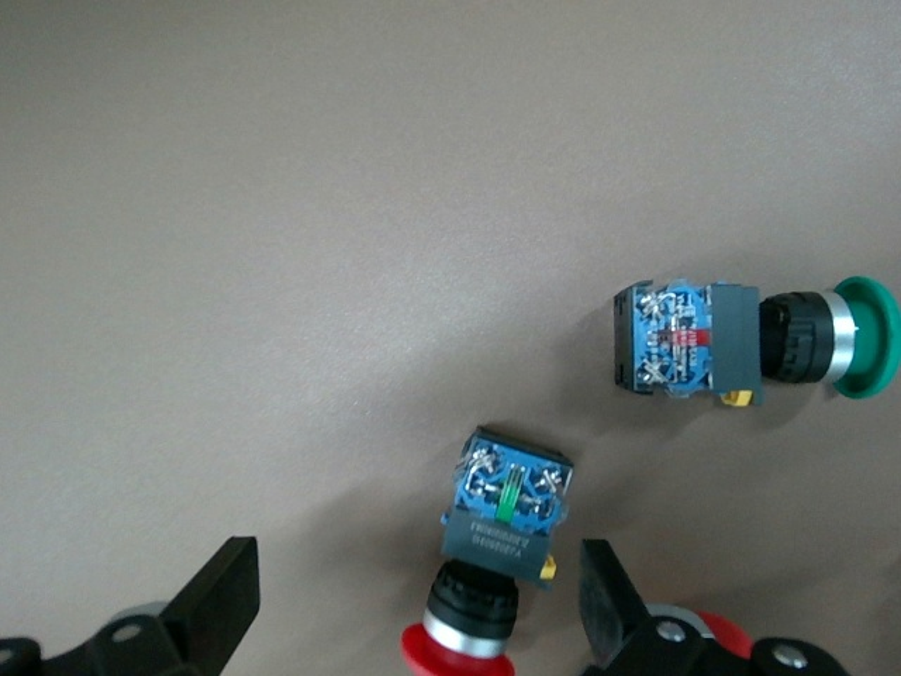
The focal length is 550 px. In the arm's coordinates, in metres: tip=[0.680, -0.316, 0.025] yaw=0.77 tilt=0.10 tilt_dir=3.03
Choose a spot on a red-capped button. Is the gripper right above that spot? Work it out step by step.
Red-capped button: pixel (493, 562)
Spot straight below the gripper: (433, 514)
Error right in the image ≈ 0.021 m
Error up in the image ≈ -0.007 m
Image right, in the arm's axes = (cos(yaw), sin(yaw)) = (cos(0.77), sin(0.77)) = (0.718, 0.696)
Image up, in the arm's axes = (-sin(yaw), cos(yaw)) = (-0.696, 0.718)
Move = error right · image right + error up · image up = 0.021 · (0.718, 0.696) + (-0.007) · (-0.696, 0.718) = (0.020, 0.010) m
Target = tip + move = (0.680, -0.316) + (0.020, 0.010) = (0.700, -0.306) m
Length of the move = √(0.020² + 0.010²) = 0.022 m
Lined up (within 0.02 m)? 0.022 ≥ 0.02, so no
